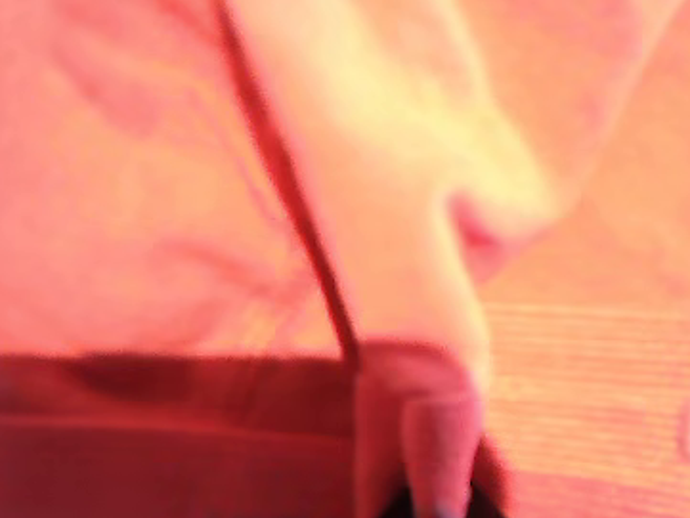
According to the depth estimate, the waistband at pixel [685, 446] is 12 centimeters from the camera.
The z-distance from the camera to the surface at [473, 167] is 12 centimeters.
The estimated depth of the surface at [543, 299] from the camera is 13 centimeters.
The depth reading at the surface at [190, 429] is 13 centimeters.
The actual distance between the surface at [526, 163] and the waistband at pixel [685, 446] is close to 5 centimeters.
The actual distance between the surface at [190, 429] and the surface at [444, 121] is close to 6 centimeters.
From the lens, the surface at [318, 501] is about 13 centimeters away.
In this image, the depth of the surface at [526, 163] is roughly 13 centimeters.
